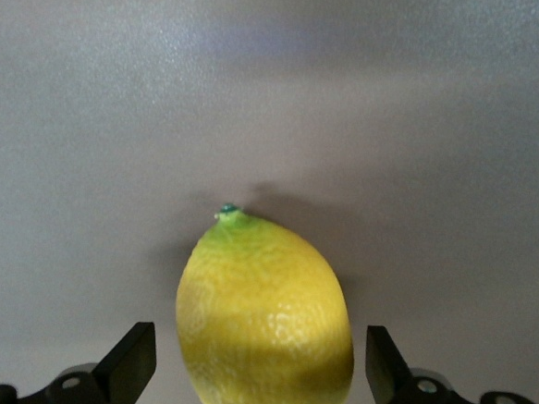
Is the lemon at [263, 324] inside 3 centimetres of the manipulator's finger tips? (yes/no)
no
